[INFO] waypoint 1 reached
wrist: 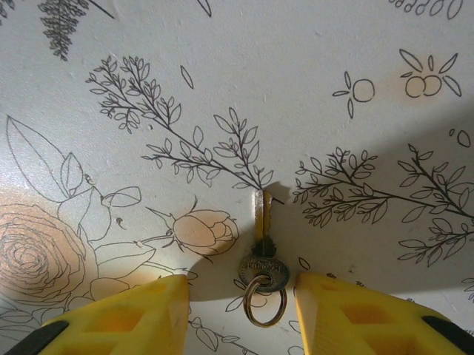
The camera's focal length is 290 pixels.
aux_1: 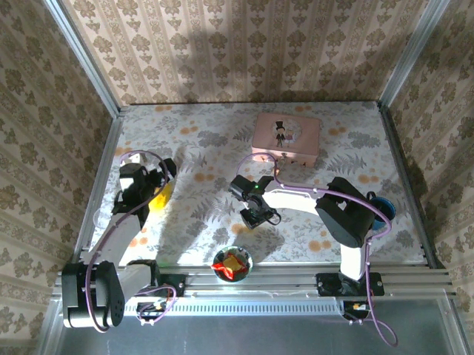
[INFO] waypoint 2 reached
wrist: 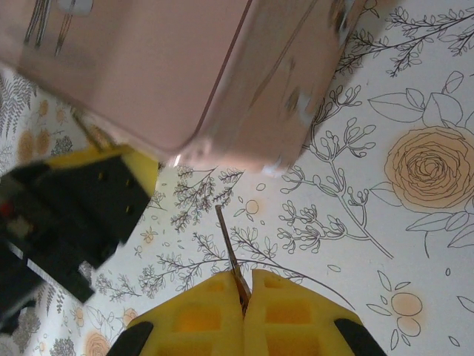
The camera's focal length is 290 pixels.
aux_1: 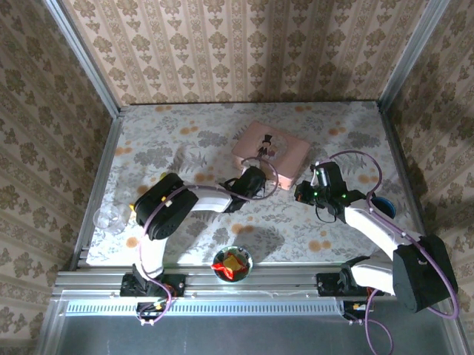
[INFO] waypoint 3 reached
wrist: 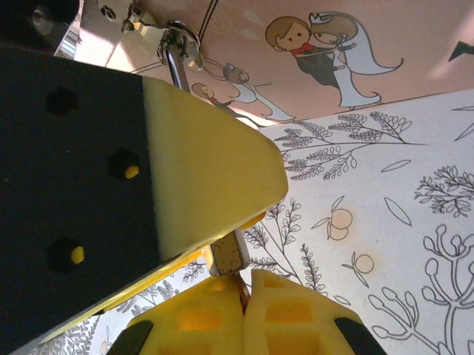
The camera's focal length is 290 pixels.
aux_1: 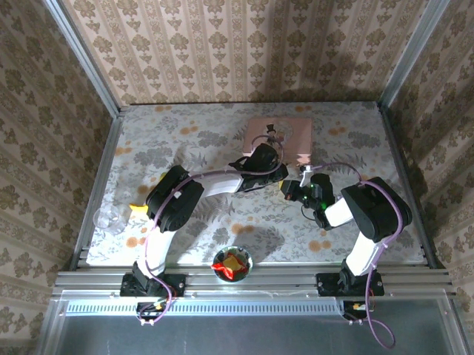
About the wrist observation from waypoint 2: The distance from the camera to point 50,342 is 29.2 centimetres.
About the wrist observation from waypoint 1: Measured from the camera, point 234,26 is 6.7 centimetres away.
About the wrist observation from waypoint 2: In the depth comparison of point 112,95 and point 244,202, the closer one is point 112,95.
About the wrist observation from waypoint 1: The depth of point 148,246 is 8.8 centimetres.
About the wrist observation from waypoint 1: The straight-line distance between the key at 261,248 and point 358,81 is 5.3 centimetres.
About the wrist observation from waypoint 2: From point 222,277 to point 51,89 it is 11.4 centimetres.
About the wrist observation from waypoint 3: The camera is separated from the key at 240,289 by 7.7 centimetres.
